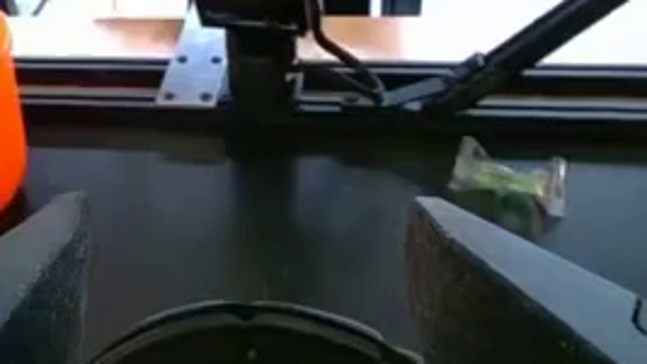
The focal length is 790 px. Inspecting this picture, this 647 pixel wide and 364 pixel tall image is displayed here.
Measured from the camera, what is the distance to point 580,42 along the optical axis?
711 millimetres

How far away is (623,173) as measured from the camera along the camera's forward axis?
60.0cm

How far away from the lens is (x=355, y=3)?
40.51 inches

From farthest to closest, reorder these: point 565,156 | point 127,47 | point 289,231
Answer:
point 127,47 > point 565,156 > point 289,231

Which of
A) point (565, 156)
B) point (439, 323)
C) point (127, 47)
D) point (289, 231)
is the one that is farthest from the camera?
point (127, 47)

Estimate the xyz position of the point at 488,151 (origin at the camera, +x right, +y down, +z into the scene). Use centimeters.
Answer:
(11.6, -2.4, 61.3)

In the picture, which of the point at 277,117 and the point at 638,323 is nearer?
the point at 638,323

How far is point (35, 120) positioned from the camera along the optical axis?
63.4cm

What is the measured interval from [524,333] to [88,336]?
43.2 cm

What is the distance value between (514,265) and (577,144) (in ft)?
1.832

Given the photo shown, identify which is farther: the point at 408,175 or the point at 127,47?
the point at 127,47

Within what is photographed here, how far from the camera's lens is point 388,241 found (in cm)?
54.4

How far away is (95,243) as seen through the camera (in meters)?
0.532

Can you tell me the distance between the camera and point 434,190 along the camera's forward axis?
0.582 m

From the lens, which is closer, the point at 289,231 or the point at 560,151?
the point at 289,231

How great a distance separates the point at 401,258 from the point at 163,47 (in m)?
0.314

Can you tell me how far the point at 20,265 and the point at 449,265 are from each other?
1.89 inches

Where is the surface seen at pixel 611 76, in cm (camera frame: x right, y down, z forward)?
(21.6, -8.3, 65.7)

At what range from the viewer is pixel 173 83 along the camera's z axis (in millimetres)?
647

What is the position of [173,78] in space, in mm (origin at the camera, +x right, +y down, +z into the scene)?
(-127, -87, 653)

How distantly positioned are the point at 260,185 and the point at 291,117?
0.074 m

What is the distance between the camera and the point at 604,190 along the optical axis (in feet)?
1.923

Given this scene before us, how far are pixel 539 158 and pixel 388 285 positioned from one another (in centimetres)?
16.7
